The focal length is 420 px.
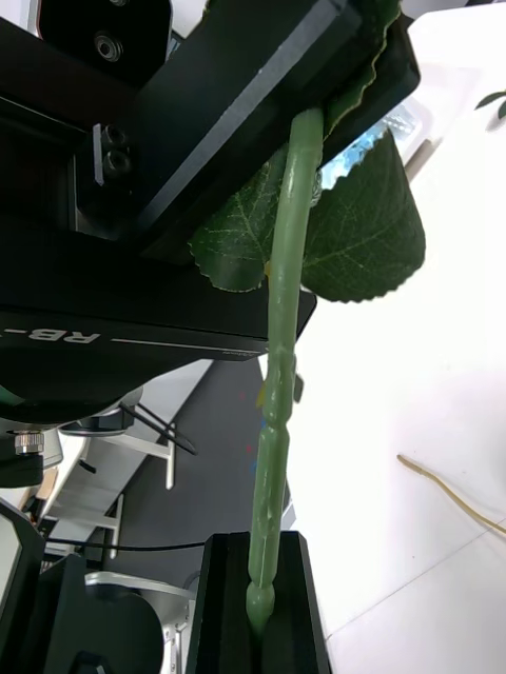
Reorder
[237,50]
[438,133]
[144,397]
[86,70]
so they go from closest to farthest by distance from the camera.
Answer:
[237,50]
[86,70]
[438,133]
[144,397]

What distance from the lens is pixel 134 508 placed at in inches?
143.41

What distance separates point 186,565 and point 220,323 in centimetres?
270.9

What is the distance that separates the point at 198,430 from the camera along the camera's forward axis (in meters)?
3.036

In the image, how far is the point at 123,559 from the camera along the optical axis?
337.5 centimetres

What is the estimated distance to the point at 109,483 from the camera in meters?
3.872

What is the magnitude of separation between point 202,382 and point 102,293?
10.818 feet

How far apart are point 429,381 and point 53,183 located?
1.582ft

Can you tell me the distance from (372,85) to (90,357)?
82mm

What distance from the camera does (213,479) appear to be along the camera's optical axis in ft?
8.353

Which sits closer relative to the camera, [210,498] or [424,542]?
[424,542]

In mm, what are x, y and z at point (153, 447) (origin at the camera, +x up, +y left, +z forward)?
(-867, 751, 3300)

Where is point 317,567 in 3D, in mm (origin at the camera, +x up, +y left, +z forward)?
(-294, -90, 528)

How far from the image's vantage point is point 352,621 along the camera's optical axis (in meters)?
0.453

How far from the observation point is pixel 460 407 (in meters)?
0.442

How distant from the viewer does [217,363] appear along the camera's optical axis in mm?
3235

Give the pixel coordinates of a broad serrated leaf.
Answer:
[357, 225]

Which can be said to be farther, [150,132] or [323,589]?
[323,589]
